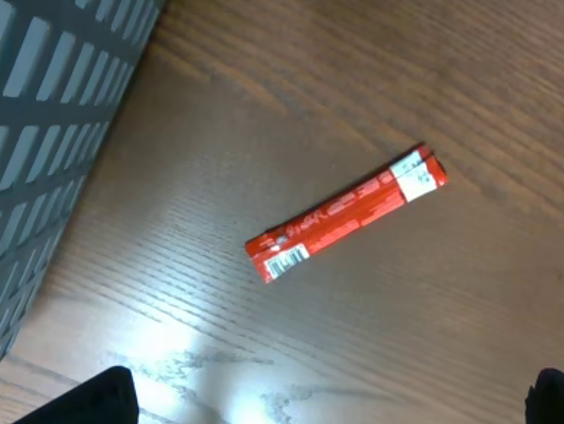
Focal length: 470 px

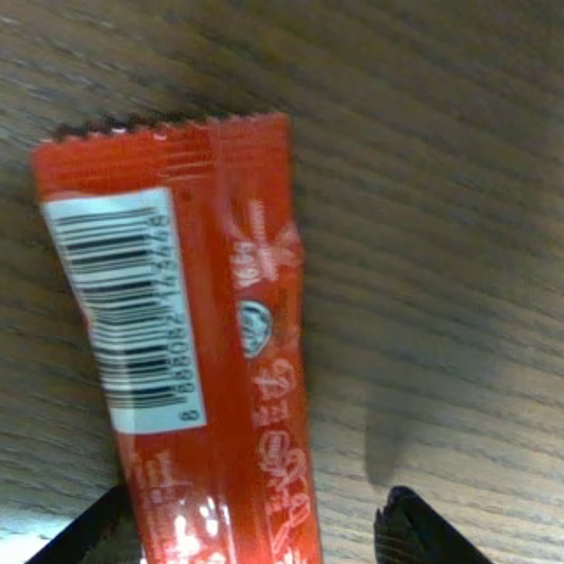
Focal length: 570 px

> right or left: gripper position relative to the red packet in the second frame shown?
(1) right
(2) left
(1)
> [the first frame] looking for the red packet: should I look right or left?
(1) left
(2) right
(2)
